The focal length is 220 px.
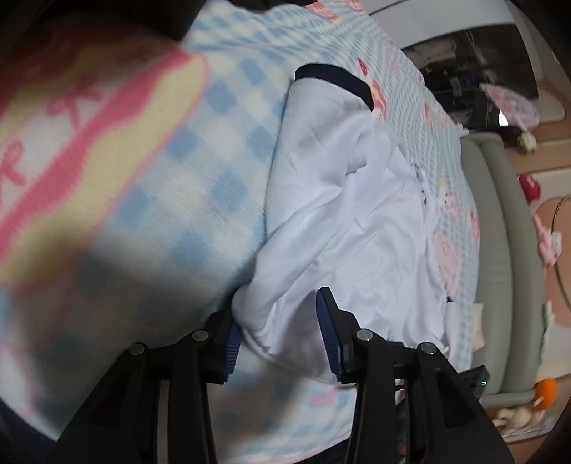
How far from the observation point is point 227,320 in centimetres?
8.3

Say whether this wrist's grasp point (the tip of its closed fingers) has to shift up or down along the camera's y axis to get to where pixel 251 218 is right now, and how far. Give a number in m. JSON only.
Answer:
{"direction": "up", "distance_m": 0.042}

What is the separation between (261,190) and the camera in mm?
97

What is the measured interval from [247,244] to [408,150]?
458 mm

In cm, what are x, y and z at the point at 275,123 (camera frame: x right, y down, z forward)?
(-0.3, -5.8, 10.2)

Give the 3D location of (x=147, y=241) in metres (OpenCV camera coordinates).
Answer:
(-0.043, 0.002, 0.062)

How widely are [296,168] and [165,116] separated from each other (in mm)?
65

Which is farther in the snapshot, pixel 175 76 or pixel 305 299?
pixel 305 299

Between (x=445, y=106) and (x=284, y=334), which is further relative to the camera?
(x=445, y=106)

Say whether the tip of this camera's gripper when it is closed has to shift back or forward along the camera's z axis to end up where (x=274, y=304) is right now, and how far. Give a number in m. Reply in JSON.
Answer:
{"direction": "back", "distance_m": 0.033}

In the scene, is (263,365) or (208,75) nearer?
(208,75)

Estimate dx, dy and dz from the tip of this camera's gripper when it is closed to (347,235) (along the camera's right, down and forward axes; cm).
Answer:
(4.5, -3.6, 1.3)

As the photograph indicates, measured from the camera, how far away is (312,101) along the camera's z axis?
10.8 centimetres

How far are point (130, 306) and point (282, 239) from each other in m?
0.069

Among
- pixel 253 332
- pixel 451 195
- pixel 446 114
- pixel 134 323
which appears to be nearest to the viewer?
pixel 134 323

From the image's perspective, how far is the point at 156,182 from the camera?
60 millimetres

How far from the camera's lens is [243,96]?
8.6cm

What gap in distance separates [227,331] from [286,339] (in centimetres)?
4.0

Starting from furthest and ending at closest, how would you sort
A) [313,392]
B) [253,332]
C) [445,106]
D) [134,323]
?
1. [445,106]
2. [313,392]
3. [253,332]
4. [134,323]

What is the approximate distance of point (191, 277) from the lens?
0.247ft

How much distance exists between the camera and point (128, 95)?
51mm

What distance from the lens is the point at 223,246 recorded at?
0.081 meters

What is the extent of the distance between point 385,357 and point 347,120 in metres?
0.127

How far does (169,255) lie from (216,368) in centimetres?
4.3

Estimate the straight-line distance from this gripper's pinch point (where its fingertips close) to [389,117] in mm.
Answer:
355

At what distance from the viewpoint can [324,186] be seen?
0.373ft

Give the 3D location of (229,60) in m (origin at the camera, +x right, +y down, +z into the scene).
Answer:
(-0.026, -0.087, 0.081)
